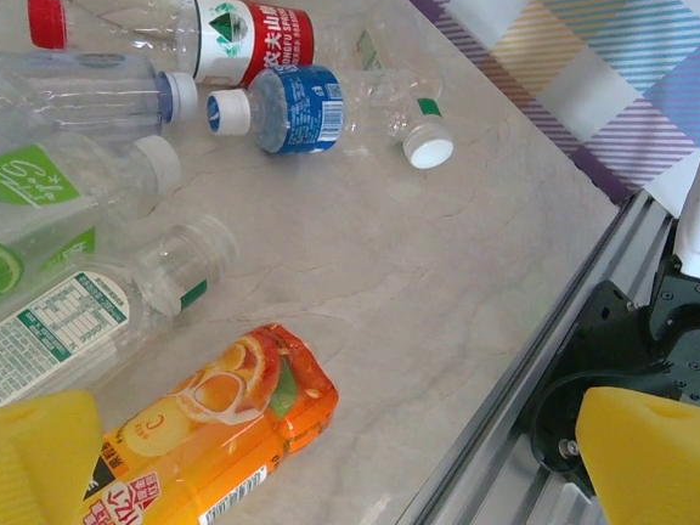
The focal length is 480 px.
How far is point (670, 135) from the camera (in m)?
0.554
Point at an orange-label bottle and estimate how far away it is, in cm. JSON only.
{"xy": [214, 428], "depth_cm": 19.6}
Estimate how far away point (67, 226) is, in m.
0.225
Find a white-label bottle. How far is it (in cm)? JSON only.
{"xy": [38, 337], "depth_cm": 18.7}
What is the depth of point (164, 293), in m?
0.231
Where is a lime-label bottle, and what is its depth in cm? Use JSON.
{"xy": [13, 185], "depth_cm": 21.7}
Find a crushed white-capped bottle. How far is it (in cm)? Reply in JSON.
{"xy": [429, 151], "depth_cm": 40.0}
